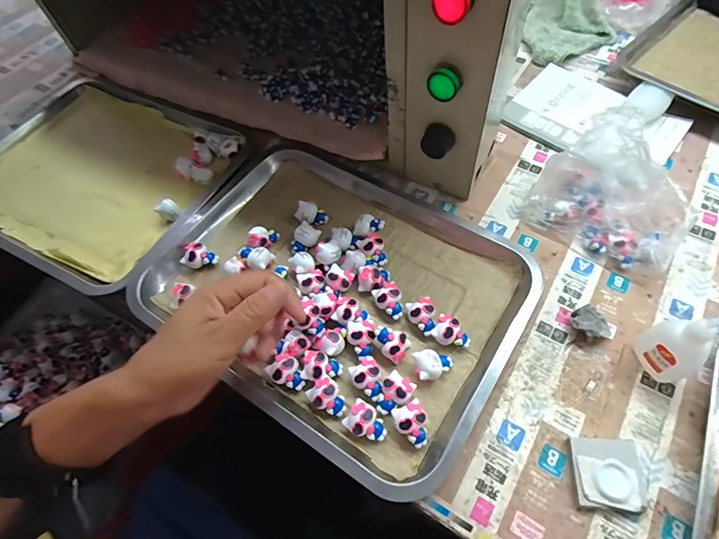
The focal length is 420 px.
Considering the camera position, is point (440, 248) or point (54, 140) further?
point (54, 140)

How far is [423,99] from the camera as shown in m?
0.396

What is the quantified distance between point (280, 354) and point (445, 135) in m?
0.256

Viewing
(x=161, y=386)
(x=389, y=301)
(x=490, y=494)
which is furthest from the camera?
(x=389, y=301)

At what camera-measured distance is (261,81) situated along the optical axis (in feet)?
1.966

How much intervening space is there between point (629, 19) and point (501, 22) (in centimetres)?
45.1

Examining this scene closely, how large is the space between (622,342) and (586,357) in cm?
3.9

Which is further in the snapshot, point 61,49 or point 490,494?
point 61,49

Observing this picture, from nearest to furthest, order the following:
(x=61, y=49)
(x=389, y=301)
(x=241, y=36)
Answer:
(x=389, y=301), (x=241, y=36), (x=61, y=49)

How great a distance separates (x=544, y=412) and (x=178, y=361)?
28.9cm

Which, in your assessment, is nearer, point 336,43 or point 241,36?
point 336,43

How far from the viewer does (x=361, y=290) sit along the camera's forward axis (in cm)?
41.1

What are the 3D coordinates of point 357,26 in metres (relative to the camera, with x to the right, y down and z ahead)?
(-0.001, -0.349, 0.603)

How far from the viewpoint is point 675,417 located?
338 mm

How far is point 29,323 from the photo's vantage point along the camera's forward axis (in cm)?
71.1

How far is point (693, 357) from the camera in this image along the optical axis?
31.7cm

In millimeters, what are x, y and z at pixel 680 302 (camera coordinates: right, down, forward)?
(312, 32, 388)

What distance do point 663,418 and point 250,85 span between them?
611 millimetres

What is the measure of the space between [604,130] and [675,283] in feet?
0.550

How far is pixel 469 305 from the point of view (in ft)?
1.317

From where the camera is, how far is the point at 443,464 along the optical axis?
318 millimetres

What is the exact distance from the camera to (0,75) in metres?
0.747

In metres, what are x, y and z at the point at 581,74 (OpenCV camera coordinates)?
(0.310, -0.272, 0.567)
